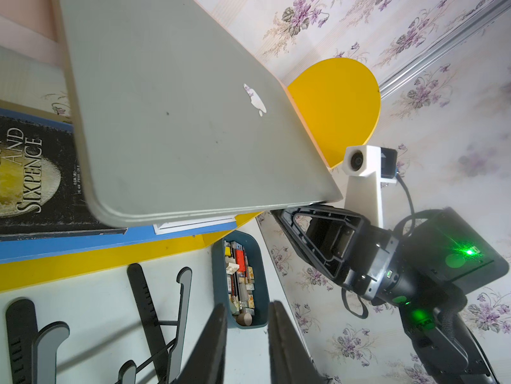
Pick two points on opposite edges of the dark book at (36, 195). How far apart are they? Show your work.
Actual span ≈ 16.0 cm
Edges: (36, 117), (36, 238)
Span in pixels = 238 - 117 = 121 px
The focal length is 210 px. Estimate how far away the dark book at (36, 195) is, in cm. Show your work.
Depth = focal length * actual span / span in pixels = 210 * 16.0 / 121 = 27.8 cm
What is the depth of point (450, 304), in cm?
22.5
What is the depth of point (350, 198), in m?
0.258
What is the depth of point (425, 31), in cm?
57.4
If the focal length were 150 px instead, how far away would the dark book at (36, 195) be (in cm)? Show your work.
Depth = focal length * actual span / span in pixels = 150 * 16.0 / 121 = 19.8 cm
